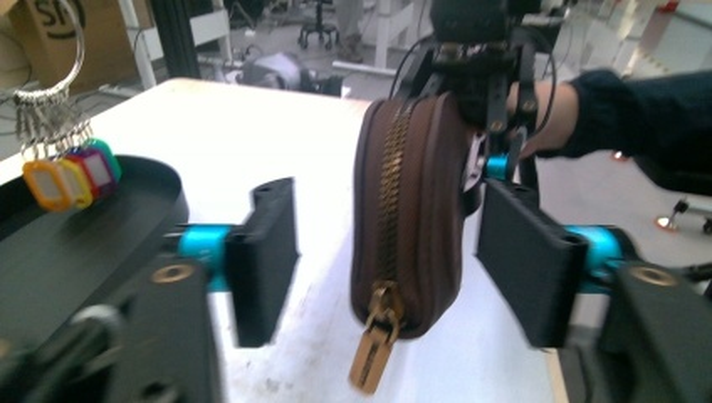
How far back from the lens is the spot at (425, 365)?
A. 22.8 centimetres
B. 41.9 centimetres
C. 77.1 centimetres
A. 22.8 centimetres
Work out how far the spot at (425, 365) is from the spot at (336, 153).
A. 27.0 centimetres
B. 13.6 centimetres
A. 27.0 centimetres
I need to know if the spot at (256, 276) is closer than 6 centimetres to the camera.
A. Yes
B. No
B. No
